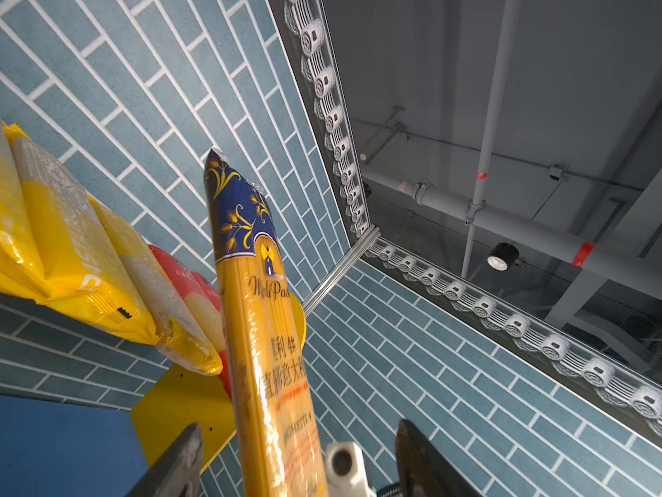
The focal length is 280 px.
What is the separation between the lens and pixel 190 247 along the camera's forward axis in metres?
0.541

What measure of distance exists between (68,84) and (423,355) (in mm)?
856

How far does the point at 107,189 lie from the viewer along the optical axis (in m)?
0.398

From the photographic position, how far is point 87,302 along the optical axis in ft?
0.513

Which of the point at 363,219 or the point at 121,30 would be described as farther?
the point at 363,219

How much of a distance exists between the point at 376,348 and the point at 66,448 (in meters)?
0.694

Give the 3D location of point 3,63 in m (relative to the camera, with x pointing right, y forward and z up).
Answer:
(-0.367, 0.285, 0.194)

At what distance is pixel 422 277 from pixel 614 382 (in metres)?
0.435

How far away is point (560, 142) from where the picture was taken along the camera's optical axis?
7.851 feet

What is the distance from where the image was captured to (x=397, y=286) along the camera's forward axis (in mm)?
893

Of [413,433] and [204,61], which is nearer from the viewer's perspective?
[413,433]

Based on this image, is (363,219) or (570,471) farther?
(363,219)

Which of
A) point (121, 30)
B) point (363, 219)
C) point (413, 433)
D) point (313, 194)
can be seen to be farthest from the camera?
point (363, 219)

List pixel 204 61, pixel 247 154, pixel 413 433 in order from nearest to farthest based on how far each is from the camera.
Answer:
pixel 413 433 → pixel 204 61 → pixel 247 154

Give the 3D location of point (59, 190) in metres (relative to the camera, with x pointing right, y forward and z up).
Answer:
(-0.244, 0.226, 0.049)

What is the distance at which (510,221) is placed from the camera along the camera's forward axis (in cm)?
218.0

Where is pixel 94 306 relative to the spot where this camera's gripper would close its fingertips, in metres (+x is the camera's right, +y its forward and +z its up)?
(-0.140, 0.071, 0.024)

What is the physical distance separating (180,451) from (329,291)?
89.1cm

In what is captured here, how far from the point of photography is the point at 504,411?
656 millimetres

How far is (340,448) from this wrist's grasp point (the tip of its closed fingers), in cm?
20.1

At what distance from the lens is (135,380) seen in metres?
0.573

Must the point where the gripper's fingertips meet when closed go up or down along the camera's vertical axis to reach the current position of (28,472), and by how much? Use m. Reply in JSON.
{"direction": "down", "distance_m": 0.203}

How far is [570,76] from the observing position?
2.089 m

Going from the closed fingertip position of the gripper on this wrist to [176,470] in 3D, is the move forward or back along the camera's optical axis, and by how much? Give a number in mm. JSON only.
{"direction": "back", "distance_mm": 26}

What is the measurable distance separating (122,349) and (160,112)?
1.453ft

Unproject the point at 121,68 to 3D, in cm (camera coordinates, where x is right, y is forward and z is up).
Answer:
(-28.4, 36.2, 22.7)

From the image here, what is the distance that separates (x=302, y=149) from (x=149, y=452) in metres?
0.654
